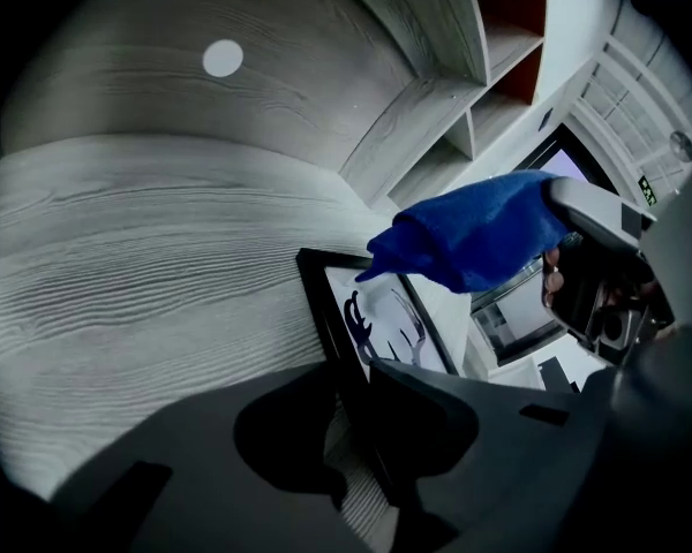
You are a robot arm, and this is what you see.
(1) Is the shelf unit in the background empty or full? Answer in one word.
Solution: Empty
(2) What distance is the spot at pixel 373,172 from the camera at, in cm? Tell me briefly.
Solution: The spot at pixel 373,172 sits about 32.8 cm away.
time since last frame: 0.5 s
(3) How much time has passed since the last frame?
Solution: 0.5 seconds have passed since the last frame.
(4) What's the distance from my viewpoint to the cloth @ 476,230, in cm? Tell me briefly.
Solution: Roughly 7.4 cm from the viewpoint.
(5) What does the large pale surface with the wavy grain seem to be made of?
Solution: It seems to be made of wood or a wood-look laminate.
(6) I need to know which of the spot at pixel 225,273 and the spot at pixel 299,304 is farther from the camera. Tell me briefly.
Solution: I'd go with the spot at pixel 299,304.
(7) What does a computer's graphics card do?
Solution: It processes and produces the images that are shown on the screen.
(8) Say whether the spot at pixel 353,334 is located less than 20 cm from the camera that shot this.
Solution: yep
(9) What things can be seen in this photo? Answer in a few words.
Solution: Blue cloth, black-framed board with dark marks, robot grippers, shelves, wooden surface
